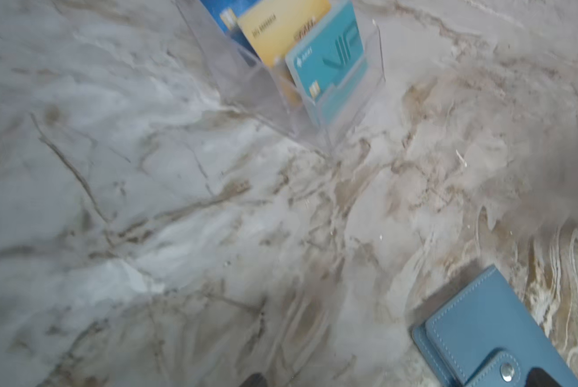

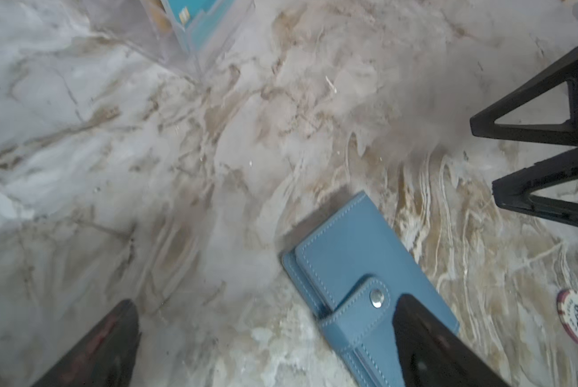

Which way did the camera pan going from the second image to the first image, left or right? left
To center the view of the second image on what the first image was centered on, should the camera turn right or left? left
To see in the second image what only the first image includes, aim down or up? up
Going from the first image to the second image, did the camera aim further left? no
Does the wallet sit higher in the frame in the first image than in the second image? no
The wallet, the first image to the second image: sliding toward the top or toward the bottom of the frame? toward the top
